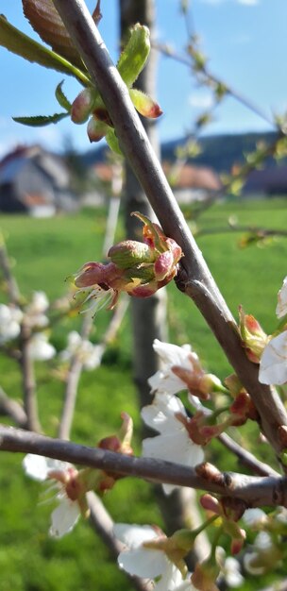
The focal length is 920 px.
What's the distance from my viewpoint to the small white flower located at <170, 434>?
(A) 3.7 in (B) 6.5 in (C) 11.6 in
C

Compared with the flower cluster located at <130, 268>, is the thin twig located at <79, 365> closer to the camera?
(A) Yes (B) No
B

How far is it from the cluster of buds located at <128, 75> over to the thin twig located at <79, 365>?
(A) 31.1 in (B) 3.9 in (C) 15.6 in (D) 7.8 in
C

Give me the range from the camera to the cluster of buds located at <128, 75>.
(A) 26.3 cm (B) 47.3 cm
A

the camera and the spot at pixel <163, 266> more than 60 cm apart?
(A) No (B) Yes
A

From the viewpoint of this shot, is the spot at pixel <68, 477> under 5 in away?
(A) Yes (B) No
B

